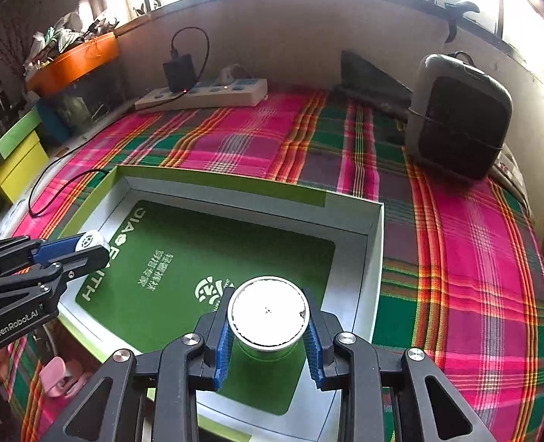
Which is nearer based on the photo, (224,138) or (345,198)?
(345,198)

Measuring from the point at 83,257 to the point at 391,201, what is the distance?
0.832 feet

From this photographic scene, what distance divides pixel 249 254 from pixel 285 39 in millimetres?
373

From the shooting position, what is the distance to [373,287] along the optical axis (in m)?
0.111

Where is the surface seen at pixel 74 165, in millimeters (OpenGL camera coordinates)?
(-337, 102, -287)

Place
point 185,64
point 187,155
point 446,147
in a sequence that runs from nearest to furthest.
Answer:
point 446,147 → point 187,155 → point 185,64

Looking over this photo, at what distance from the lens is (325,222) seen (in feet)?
0.536

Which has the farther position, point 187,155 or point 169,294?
point 187,155

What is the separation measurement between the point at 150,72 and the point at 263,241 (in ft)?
1.721

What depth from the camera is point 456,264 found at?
145 mm

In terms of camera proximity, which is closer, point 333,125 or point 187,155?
point 187,155

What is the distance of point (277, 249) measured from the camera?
0.160m

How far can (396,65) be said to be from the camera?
0.279 metres

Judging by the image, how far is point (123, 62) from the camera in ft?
1.299

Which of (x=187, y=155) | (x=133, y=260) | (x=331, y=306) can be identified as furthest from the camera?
(x=187, y=155)

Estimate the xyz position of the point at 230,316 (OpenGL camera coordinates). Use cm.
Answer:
(-1.7, -3.9, -8.9)

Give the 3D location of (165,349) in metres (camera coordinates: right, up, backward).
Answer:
(-0.036, -0.044, -0.066)

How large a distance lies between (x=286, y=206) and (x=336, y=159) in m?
0.098

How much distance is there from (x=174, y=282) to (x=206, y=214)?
0.063 metres

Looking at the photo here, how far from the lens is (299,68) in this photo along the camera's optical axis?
1.147ft

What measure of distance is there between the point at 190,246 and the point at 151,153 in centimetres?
16.7

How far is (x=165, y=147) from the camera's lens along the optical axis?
265 millimetres

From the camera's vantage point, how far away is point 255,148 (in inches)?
9.62
